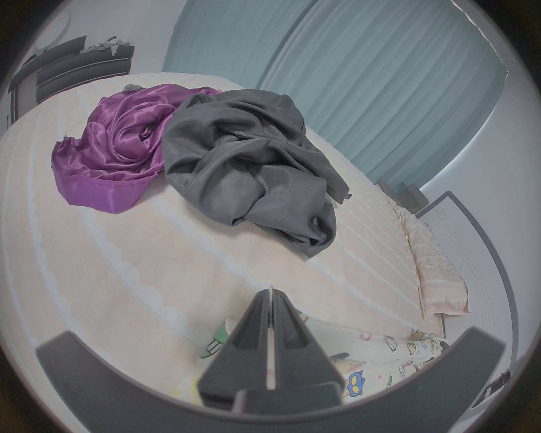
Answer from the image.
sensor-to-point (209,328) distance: 10.4 cm.
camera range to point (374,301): 21.8 cm.
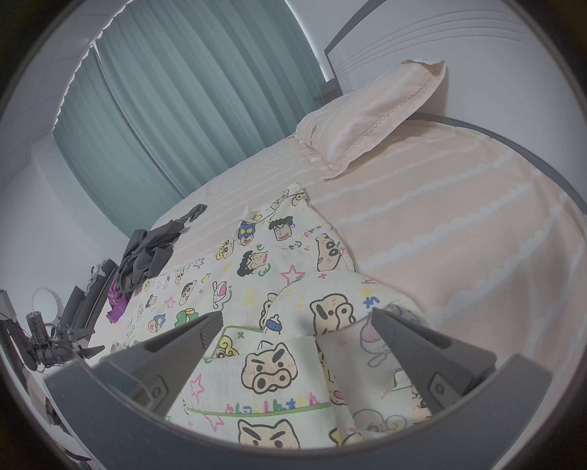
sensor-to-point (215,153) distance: 129.0 cm.
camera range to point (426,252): 13.7 cm.
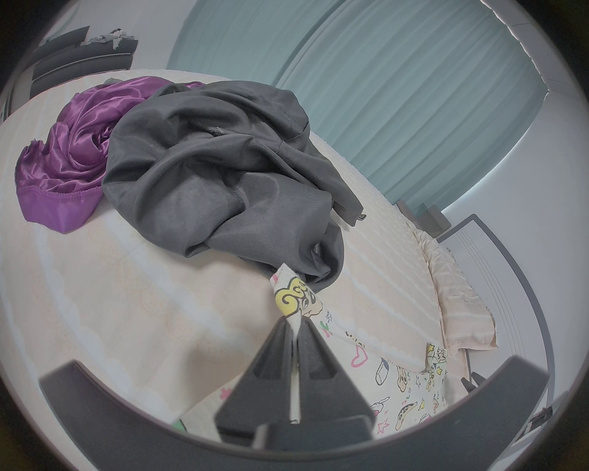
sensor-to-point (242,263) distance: 15.3 cm.
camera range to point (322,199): 15.9 cm.
